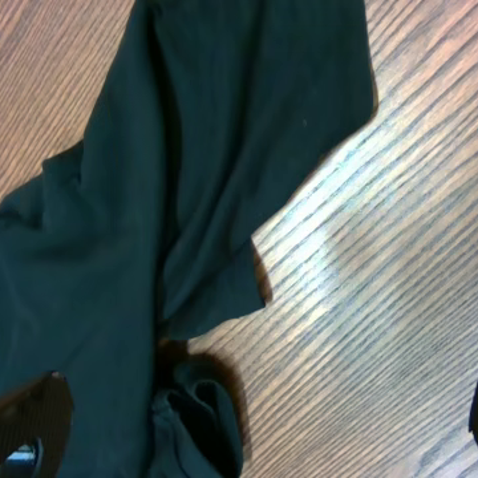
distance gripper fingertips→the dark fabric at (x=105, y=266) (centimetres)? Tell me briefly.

That's about 20.7cm.

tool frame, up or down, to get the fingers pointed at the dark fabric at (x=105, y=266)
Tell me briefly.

It's down.

